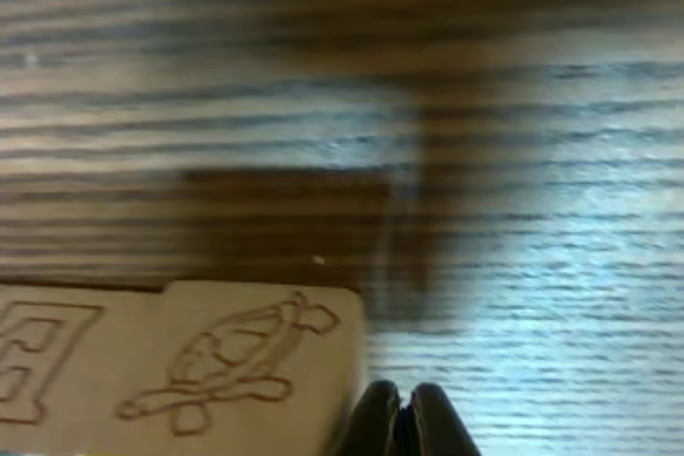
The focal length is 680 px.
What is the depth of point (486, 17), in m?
0.08
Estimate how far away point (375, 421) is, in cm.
7.9
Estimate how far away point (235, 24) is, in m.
0.08
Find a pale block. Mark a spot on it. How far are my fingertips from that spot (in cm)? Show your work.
Where the fingertips would meet: pixel (400, 419), depth: about 9.5 cm
Pale block: pixel (243, 383), depth: about 8.7 cm
Ahead = object depth - fingertip depth = 8.7 - 9.5 = -0.8 cm
Right of the fingertips: about -2.0 cm
Down from the fingertips: about -0.7 cm
Straight-line distance = sqrt(ahead^2 + right^2 + down^2) = sqrt((-0.8)^2 + (-2.0)^2 + (-0.7)^2) = 2.3 cm
